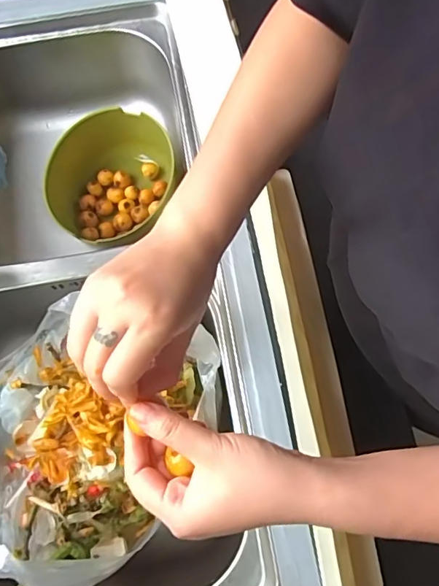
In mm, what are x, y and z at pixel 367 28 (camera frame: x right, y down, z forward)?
(88, -159, 285)

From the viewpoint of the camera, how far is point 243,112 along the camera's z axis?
0.322 metres

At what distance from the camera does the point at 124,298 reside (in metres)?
0.269

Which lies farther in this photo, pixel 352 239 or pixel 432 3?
pixel 352 239

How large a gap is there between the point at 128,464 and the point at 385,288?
198 mm

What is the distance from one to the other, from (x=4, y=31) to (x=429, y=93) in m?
0.601

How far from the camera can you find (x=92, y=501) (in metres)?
0.470

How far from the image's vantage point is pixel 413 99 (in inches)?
10.12

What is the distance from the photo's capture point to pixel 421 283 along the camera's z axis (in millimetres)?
285

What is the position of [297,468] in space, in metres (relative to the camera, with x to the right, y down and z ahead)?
(0.044, 0.101, 0.283)

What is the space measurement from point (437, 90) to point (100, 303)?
0.684ft

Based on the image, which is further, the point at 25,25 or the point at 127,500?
the point at 25,25

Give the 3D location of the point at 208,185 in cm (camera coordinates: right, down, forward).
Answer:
(-0.8, -7.0, 30.9)

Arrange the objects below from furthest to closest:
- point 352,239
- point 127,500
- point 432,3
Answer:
point 127,500
point 352,239
point 432,3

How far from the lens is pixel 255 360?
52.0 centimetres

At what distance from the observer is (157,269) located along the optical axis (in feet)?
0.926

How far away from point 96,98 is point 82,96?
0.074 feet

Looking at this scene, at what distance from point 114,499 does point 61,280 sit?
9.89 inches

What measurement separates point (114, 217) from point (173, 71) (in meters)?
0.222

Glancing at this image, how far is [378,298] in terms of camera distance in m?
0.323

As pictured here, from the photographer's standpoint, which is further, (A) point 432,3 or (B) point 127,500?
(B) point 127,500

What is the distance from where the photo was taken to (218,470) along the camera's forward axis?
0.929 ft

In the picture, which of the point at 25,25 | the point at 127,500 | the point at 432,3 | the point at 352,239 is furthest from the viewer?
the point at 25,25
